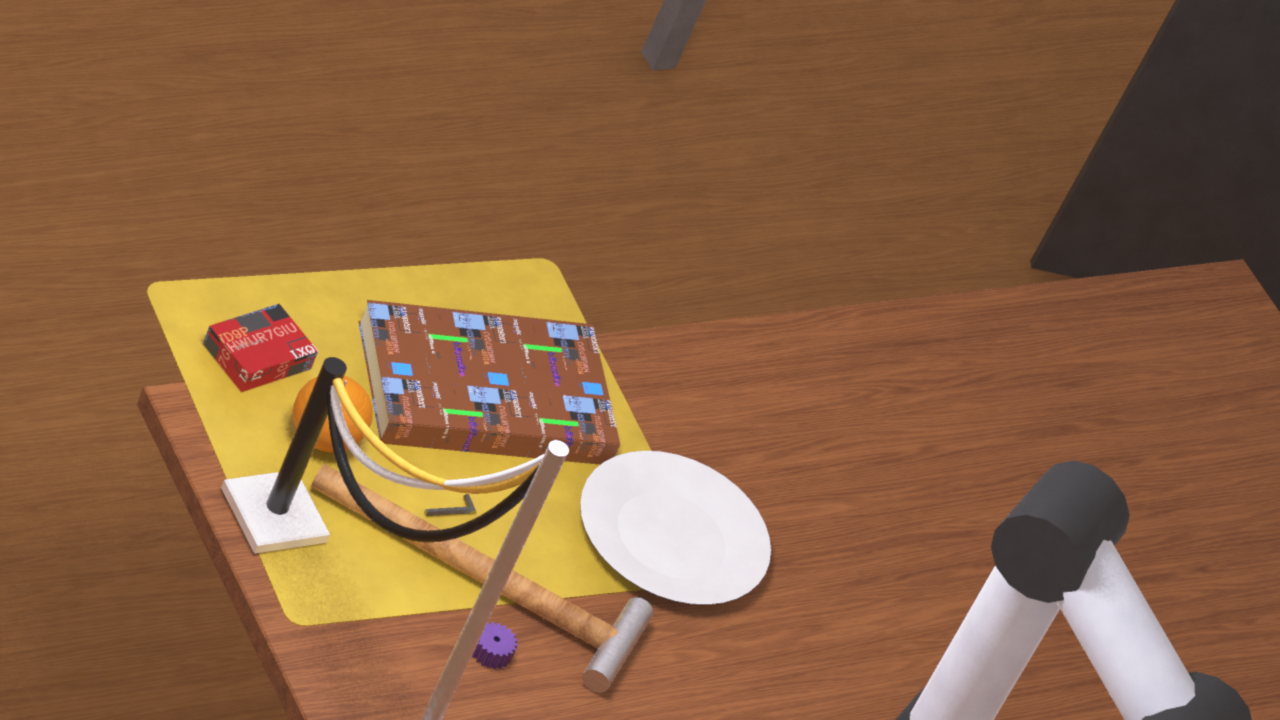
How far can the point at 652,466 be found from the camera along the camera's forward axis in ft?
13.36

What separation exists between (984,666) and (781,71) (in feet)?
6.68

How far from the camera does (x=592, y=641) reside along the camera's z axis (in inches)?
152.92

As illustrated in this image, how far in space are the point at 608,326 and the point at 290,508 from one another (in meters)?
1.31

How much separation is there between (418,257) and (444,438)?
1129 mm

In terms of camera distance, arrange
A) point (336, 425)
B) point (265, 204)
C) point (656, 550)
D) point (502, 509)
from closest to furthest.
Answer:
point (502, 509) < point (336, 425) < point (656, 550) < point (265, 204)

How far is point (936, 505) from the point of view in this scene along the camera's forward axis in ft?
13.74

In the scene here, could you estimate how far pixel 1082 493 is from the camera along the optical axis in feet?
11.71

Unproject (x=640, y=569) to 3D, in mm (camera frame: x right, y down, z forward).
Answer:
(0, 197, 3974)

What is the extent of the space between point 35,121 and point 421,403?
121.4cm

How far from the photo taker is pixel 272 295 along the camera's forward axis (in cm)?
408.0

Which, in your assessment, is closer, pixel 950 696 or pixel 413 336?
pixel 950 696

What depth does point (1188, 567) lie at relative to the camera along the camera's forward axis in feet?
13.94

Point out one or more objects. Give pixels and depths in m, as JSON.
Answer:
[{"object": "gear", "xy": [495, 646], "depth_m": 3.832}, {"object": "book", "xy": [487, 382], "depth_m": 4.050}]

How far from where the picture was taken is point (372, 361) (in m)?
4.04

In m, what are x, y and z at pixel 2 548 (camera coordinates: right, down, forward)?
(-0.690, 0.204, 4.566)

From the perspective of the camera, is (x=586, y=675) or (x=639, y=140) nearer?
(x=586, y=675)

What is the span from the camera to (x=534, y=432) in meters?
4.02
